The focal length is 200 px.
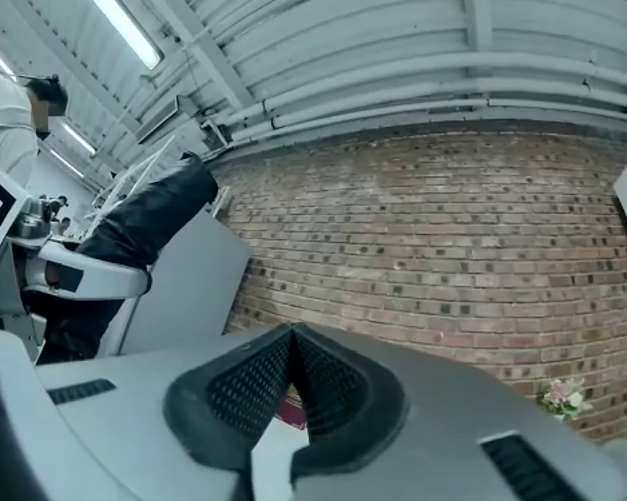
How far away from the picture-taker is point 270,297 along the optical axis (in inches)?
41.98

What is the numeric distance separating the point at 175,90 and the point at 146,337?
2515 mm

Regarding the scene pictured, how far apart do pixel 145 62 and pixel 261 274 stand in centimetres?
200.2

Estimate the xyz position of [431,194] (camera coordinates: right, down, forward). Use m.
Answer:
(0.623, -0.280, 0.961)

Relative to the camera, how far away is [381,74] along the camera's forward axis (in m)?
0.918

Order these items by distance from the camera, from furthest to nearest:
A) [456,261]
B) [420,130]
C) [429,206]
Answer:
[420,130] > [429,206] > [456,261]

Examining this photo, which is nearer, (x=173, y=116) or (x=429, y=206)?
(x=429, y=206)

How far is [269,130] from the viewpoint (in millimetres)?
1469

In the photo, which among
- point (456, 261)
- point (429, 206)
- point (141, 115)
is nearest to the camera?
point (456, 261)

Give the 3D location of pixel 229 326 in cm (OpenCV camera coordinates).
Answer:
(-47.3, 44.7, 107.6)

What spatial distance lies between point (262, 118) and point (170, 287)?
152.1cm

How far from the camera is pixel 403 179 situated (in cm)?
106.1

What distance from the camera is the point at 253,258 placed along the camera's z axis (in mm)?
1226

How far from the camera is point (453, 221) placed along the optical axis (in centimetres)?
86.4

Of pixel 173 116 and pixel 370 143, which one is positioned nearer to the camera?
pixel 370 143

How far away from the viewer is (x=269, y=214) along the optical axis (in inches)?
53.02

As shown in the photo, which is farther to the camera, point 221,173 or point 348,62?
point 221,173

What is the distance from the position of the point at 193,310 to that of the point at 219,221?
0.916 meters

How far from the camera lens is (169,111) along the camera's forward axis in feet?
4.969

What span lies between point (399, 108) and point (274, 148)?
1133mm

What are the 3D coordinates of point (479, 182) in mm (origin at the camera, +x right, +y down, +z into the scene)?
(884, -331, 874)

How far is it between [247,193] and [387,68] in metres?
1.340

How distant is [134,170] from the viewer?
4.130 feet
